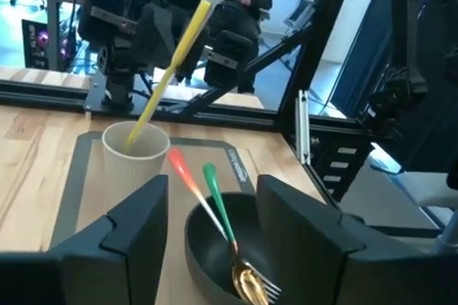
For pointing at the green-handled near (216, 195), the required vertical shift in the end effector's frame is down.
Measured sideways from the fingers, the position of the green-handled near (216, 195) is 2.5cm right.
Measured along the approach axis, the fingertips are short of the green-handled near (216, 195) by 23.4cm.
